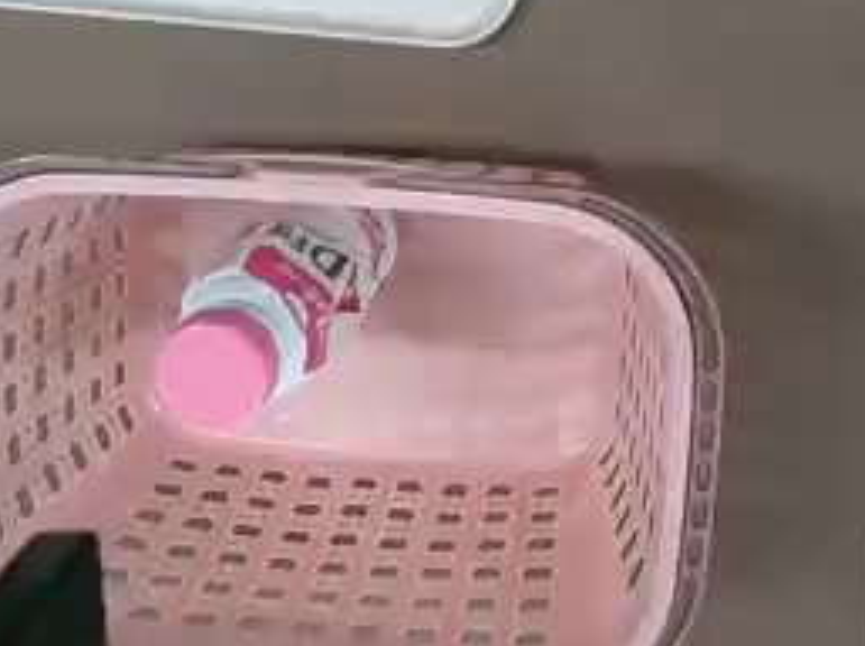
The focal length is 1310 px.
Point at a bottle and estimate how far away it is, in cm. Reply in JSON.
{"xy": [264, 317], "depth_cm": 45.1}
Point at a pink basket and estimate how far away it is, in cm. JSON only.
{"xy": [466, 516], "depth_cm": 61.5}
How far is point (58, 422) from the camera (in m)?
0.568
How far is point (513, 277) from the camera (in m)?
0.633
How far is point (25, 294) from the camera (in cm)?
53.3
